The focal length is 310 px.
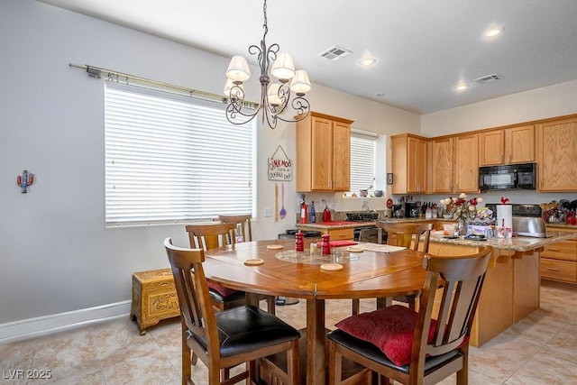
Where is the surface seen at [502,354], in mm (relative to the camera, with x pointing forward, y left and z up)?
(2365, -1653, -1253)

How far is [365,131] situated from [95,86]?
3990mm

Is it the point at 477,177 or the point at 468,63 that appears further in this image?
the point at 477,177

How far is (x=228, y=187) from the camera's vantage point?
12.5 feet

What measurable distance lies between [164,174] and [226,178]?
2.44 ft

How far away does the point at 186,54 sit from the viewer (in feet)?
11.3

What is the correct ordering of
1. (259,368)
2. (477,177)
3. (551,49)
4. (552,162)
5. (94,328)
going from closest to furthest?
(259,368) → (94,328) → (551,49) → (552,162) → (477,177)

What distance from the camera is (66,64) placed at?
281cm

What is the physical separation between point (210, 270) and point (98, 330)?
1.90 meters

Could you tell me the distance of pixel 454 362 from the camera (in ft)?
4.53

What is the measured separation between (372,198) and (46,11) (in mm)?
4856

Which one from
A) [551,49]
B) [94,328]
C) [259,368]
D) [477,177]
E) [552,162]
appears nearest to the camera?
[259,368]

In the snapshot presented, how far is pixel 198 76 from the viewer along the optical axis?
3545 mm

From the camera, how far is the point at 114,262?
3.04 metres

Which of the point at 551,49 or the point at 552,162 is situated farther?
the point at 552,162

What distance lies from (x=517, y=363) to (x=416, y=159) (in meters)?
3.96

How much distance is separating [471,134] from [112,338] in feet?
19.2

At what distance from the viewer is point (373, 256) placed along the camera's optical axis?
2004 millimetres

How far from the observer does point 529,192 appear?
4.93 meters

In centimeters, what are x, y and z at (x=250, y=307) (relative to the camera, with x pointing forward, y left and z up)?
(183, 23, -69)

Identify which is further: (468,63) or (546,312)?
(468,63)

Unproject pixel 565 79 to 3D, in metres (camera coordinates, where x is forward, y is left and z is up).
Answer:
(4.41, -3.99, 1.62)

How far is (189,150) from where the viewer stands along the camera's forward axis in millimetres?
3525
